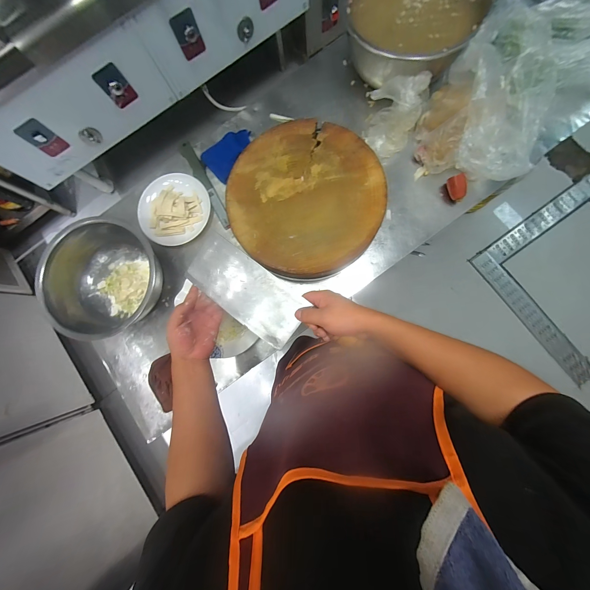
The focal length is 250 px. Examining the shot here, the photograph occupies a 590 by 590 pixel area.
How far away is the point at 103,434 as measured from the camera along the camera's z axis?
1.322 meters

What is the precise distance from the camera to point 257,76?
1630 mm

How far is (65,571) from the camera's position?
1184 mm

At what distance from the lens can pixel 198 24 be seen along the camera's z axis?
1020 mm

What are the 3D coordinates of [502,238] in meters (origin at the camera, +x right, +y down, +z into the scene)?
(1.146, -0.312, 1.385)

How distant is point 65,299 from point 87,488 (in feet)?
4.179

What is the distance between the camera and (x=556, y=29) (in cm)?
59.5

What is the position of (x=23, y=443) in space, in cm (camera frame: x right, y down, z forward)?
(-119.2, 65.1, 110.1)

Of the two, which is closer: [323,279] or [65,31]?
[323,279]

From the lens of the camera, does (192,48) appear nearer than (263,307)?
No

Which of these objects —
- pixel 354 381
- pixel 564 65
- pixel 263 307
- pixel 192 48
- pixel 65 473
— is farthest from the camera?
pixel 65 473

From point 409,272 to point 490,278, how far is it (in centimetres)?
41.4

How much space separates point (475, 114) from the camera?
47.1 cm

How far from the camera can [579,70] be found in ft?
1.871

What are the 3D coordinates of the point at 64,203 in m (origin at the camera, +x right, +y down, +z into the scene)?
(-1.477, -0.587, 1.607)

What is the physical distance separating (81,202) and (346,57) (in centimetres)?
188.6

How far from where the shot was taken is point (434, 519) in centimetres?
15.6

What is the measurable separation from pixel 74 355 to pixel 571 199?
9.604 ft

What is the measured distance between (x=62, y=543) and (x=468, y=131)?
222.7 cm

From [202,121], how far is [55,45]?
882mm

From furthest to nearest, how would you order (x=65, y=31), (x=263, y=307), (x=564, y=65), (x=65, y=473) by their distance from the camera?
(x=65, y=473), (x=65, y=31), (x=564, y=65), (x=263, y=307)

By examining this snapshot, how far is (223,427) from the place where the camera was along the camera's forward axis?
17.28 inches
